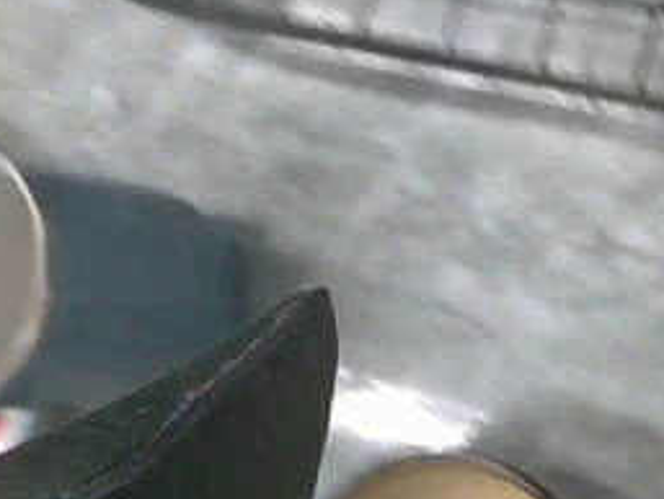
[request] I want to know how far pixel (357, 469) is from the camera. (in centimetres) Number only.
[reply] 39.5
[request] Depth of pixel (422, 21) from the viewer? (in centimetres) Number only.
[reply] 38.9
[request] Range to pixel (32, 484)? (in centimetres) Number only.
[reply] 8.5
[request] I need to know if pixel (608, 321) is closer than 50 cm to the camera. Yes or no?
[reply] yes
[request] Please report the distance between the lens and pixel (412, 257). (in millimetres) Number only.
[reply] 387
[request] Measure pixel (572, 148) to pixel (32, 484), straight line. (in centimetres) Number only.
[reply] 30.0
